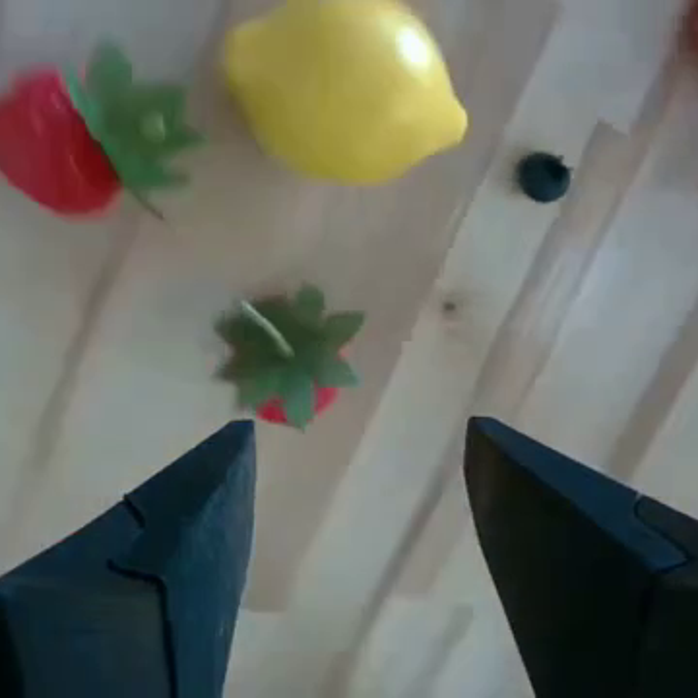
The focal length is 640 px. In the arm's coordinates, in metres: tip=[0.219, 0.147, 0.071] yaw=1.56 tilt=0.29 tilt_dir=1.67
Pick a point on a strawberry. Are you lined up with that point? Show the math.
Strawberry: at (289, 371)
Where the gripper would land: (288, 346)
Error right in the picture: about -0.001 m
Error up in the picture: about -0.005 m
Picture right, in the arm's axes = (cos(yaw), sin(yaw)) = (cos(1.56), sin(1.56)) = (0.011, 1.000)
Picture up, in the arm's axes = (-sin(yaw), cos(yaw)) = (-1.000, 0.011)
Move = error right * picture right + error up * picture up = -0.001 * (0.011, 1.000) + (-0.005) * (-1.000, 0.011) = (0.005, -0.001) m
Goal = tip + move = (0.219, 0.147) + (0.005, -0.001) = (0.224, 0.146) m
Length of the move = sqrt(0.005^2 + (-0.001)^2) = 0.005 m
Lined up (within 0.02 m)? 0.005 < 0.02, so yes
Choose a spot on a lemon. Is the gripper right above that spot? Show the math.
Lemon: at (332, 64)
Where the gripper would land: (288, 346)
Error right in the picture: about 0.007 m
Error up in the picture: about 0.066 m
Picture right, in the arm's axes = (cos(yaw), sin(yaw)) = (cos(1.56), sin(1.56)) = (0.011, 1.000)
Picture up, in the arm's axes = (-sin(yaw), cos(yaw)) = (-1.000, 0.011)
Move = error right * picture right + error up * picture up = 0.007 * (0.011, 1.000) + 0.066 * (-1.000, 0.011) = (-0.066, 0.008) m
Goal = tip + move = (0.219, 0.147) + (-0.066, 0.008) = (0.153, 0.155) m
Length of the move = sqrt((-0.066)^2 + 0.008^2) = 0.066 m
Lined up (within 0.02 m)? 0.066 >= 0.02, so no
